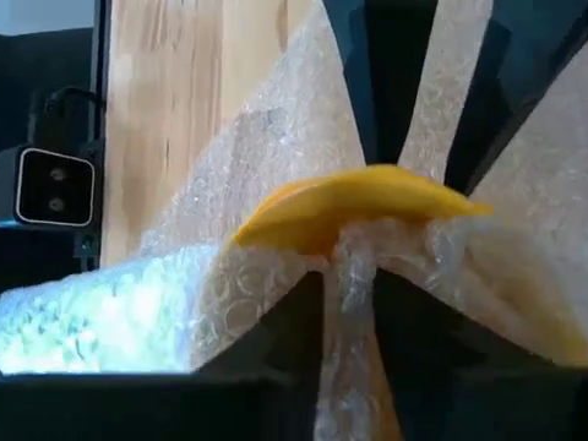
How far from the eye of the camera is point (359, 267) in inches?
4.25

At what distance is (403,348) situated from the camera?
0.080m

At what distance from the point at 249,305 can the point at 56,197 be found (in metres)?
0.186

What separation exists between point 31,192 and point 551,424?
26.2 centimetres

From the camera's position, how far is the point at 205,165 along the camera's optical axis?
0.752ft

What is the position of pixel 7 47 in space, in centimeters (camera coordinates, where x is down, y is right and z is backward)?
(-22.8, -37.4, -53.9)

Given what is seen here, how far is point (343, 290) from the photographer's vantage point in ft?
0.353

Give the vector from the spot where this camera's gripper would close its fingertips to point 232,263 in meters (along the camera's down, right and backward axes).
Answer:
(-0.007, -0.034, -0.006)

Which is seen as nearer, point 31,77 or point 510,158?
point 510,158

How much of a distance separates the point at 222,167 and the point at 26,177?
0.111 metres

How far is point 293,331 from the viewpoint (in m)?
0.068

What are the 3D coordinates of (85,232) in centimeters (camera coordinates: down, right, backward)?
(0.7, -13.4, -26.2)

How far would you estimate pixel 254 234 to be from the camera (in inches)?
4.44

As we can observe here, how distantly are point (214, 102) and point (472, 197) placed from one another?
5.91 inches

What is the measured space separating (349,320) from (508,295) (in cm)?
4.3

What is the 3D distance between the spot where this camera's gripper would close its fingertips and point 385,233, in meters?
0.018

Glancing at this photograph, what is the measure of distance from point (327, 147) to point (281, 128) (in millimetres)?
30

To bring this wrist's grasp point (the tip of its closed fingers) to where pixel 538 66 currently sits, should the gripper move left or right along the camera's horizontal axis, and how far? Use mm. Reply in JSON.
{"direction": "right", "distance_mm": 34}

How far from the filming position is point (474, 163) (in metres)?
0.096

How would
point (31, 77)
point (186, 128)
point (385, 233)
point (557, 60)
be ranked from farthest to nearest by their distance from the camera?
point (31, 77), point (186, 128), point (385, 233), point (557, 60)

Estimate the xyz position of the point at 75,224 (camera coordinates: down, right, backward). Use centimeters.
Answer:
(0.3, -13.3, -24.9)

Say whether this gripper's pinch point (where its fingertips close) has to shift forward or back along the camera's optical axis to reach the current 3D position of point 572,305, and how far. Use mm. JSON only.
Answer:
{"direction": "forward", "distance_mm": 32}

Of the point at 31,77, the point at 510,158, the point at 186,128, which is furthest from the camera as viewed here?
the point at 31,77

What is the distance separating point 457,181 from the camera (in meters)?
0.103

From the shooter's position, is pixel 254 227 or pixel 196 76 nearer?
pixel 254 227

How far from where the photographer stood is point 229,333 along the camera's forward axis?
10.8cm

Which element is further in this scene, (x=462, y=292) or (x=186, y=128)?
(x=186, y=128)
